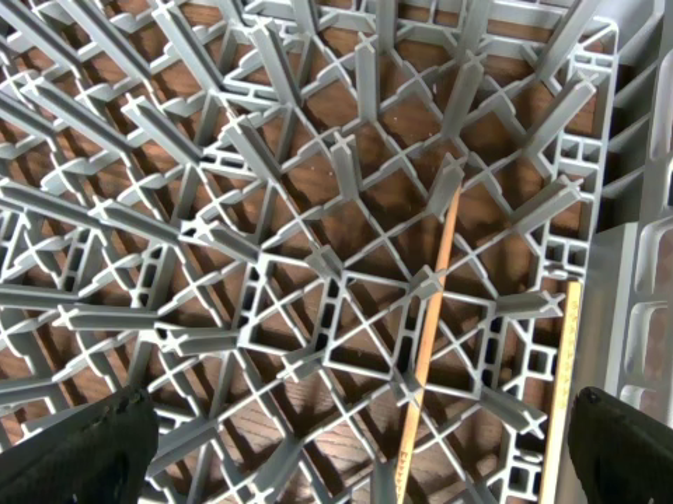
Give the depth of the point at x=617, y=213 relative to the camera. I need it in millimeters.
Roughly 269 mm.
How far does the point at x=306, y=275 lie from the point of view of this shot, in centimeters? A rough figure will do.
Roughly 29 cm.
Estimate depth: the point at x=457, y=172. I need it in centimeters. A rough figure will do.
Roughly 21 cm.
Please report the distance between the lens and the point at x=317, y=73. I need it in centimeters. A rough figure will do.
Roughly 32 cm.
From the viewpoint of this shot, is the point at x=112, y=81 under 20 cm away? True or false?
False.
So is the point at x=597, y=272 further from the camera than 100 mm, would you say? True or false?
True.
